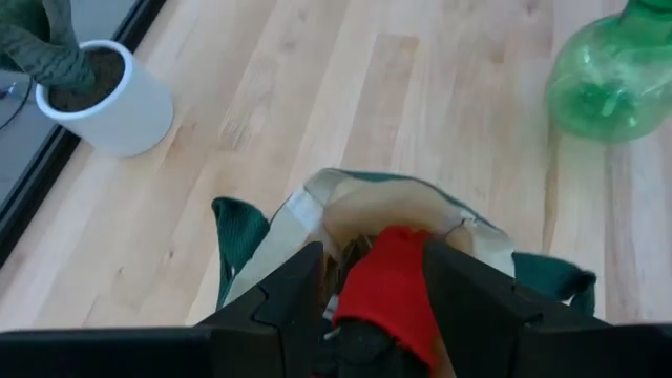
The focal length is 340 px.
Which way to the green bottle from the tool tip, left or right? Reply in plain English.
Answer:
Right!
Based on the hand-eye camera, up or down to aim at the green bottle? Reply in plain English.
Answer:
Move up in the image.
What's the approach-axis offset to the green bottle from the fingertips? Measure in cm. Reply in plain English.
Answer:
Looks like 18.6 centimetres.
